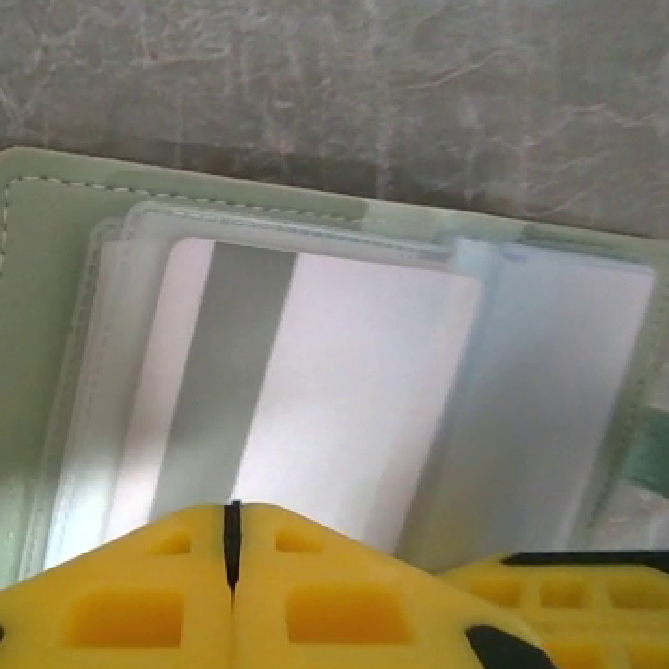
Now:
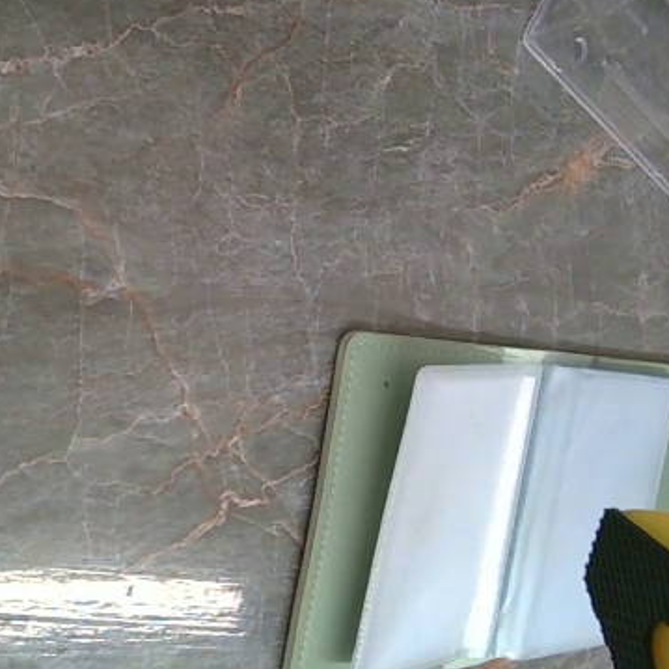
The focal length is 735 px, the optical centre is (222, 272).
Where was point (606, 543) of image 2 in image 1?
on the gripper
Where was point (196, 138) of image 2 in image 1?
out of view
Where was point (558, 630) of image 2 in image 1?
hidden
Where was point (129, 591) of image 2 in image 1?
out of view
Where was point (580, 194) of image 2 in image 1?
out of view
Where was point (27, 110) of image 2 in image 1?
out of view
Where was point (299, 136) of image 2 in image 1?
out of view
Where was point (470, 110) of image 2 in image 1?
out of view
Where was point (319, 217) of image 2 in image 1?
out of view
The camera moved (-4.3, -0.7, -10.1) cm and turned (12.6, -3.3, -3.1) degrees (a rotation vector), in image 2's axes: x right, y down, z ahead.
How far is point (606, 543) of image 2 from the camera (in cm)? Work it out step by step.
Same point in image 1: it moves with the camera, so can't triangulate
Depth ≈ 9.0 cm
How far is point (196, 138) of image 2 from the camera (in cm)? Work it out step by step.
Same point in image 1: out of view, so can't triangulate
Depth ≈ 17.6 cm
